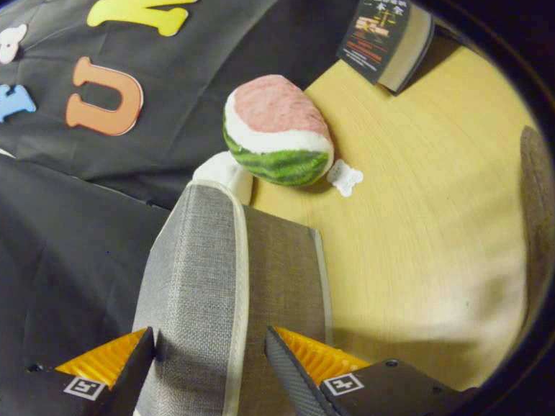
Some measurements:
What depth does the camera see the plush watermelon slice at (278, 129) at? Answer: 28.7 cm
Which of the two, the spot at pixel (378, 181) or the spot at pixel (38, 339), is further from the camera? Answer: the spot at pixel (38, 339)
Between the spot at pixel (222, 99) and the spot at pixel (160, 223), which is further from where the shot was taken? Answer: the spot at pixel (160, 223)
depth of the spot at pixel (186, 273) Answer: 13.8 cm
